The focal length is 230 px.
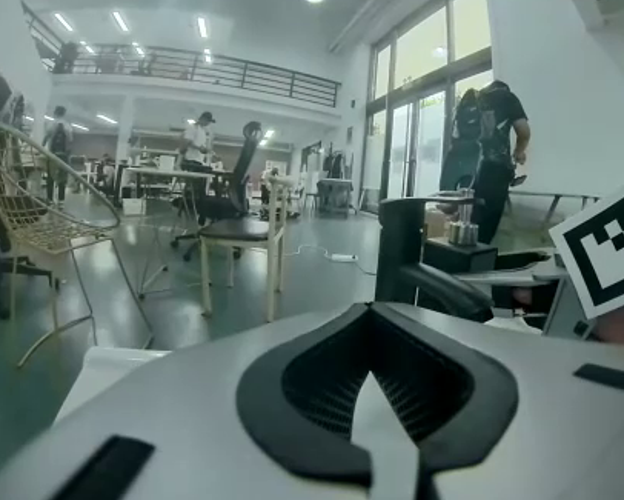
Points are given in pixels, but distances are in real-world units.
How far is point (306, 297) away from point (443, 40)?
14.063 ft

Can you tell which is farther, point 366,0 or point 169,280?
point 366,0

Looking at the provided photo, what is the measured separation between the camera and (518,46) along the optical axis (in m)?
1.207

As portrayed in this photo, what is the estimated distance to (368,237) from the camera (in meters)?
2.925

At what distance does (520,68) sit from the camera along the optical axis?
50.96 inches

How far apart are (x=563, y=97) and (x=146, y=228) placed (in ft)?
14.860

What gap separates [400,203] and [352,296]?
132.9cm

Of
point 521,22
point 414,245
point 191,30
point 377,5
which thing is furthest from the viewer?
point 191,30

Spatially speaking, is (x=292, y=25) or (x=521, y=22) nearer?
(x=521, y=22)

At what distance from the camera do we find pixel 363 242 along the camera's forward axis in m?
2.730

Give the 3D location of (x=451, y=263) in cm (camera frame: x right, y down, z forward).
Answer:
(13.7, 1.9, 20.9)

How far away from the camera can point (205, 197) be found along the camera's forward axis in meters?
1.788

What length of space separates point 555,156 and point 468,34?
97.13 inches

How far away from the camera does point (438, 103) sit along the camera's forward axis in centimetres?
278.9

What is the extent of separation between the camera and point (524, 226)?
5.263 ft

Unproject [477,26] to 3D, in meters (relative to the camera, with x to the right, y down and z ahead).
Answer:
(2.256, -3.115, 1.764)

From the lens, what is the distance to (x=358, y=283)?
1623 millimetres

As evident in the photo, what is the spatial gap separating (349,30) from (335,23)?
596 mm

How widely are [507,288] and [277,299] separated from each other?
1.354 m

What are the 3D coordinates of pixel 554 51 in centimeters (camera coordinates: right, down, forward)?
(224.0, -177.3, 89.7)

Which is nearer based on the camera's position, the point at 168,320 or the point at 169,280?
the point at 168,320

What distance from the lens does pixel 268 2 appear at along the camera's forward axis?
11.801 feet

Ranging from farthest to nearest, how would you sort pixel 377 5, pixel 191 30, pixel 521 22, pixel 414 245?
pixel 191 30, pixel 377 5, pixel 521 22, pixel 414 245
